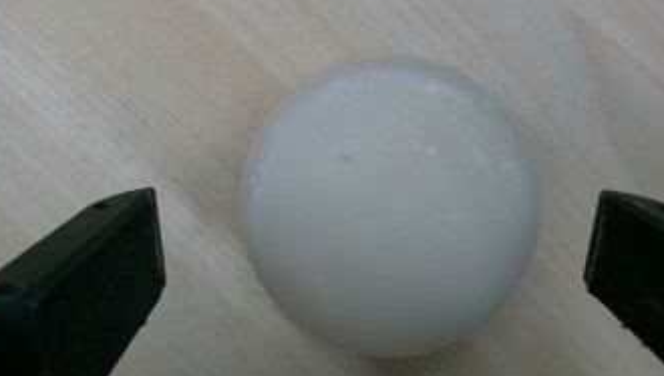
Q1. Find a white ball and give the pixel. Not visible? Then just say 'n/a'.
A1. (393,206)

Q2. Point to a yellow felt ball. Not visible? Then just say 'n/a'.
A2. n/a

